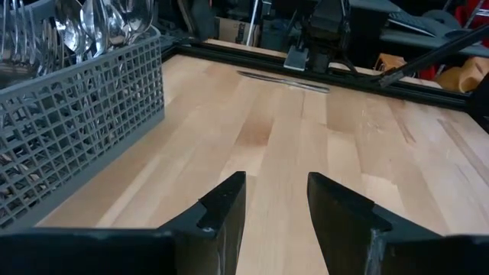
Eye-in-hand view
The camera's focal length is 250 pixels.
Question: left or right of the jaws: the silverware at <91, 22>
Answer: left

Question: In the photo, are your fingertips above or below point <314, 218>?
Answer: above

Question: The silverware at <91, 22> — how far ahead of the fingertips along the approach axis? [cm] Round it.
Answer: 20 cm

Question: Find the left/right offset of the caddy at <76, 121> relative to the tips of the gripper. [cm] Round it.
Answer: 18 cm left

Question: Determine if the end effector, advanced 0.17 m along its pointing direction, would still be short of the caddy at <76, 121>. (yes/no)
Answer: no

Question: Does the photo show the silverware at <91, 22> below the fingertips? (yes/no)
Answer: no

